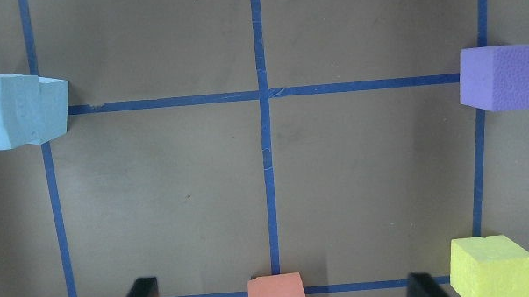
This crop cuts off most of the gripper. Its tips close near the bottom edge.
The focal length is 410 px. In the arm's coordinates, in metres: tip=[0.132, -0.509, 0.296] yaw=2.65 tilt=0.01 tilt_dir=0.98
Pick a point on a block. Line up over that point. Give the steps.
Block: at (490, 265)
Spot straight below the gripper: (261, 157)
Gap right in the picture ≈ 0.232 m
Gap up in the picture ≈ -0.111 m
Picture right, in the arm's axes = (cos(yaw), sin(yaw)) = (cos(2.65), sin(2.65)) = (-0.882, 0.472)
Picture up, in the arm's axes = (-sin(yaw), cos(yaw)) = (-0.472, -0.882)
Move = gap right * picture right + gap up * picture up = 0.232 * (-0.882, 0.472) + (-0.111) * (-0.472, -0.882) = (-0.152, 0.207) m
Target = tip + move = (0.132, -0.509) + (-0.152, 0.207) = (-0.020, -0.302) m
Distance to move = sqrt((-0.152)^2 + 0.207^2) = 0.257 m
Lined up before moving (within 0.02 m)? 0.257 >= 0.02, so no
